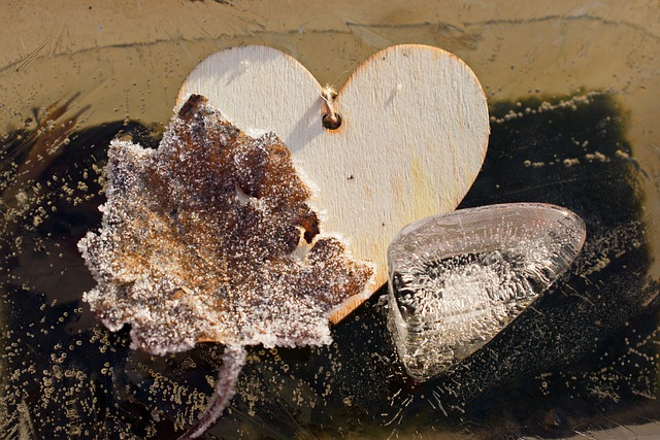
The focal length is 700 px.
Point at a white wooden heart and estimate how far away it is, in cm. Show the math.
Pixel: (372, 140)
Endpoints: (190, 75), (474, 174)
Apparent size = √((474 − 190)² + (174 − 75)²) = 301 px
Actual size ≈ 7.6 cm
Depth = focal length × actual size ÷ apparent size = 700 × 7.6 ÷ 301 = 17.7 cm
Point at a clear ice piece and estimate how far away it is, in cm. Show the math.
Pixel: (472, 277)
Endpoints: (392, 335), (569, 211)
Apparent size = √((569 − 392)² + (335 − 211)²) = 216 px
Actual size ≈ 5.5 cm
Depth = focal length × actual size ÷ apparent size = 700 × 5.5 ÷ 216 = 17.8 cm
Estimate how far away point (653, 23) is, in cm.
19.5
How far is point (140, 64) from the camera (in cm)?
19.8
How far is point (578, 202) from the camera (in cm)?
19.2
